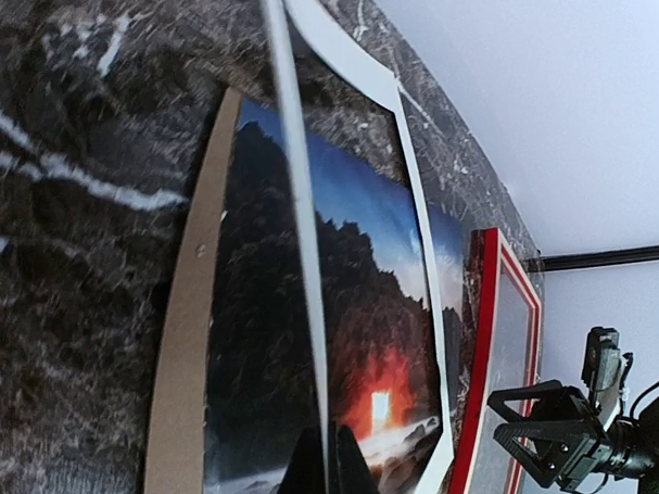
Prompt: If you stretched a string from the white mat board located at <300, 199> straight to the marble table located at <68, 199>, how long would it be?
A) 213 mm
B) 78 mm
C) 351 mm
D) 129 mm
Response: D

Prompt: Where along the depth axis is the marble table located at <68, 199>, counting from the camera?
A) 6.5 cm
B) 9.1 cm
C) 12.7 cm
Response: C

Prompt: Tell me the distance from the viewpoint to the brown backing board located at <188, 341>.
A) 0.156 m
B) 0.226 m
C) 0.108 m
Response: A

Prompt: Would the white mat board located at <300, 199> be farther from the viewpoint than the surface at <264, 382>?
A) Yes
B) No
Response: A

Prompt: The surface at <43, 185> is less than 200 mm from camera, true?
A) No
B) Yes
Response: B

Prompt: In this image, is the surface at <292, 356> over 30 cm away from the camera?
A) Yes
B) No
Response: B

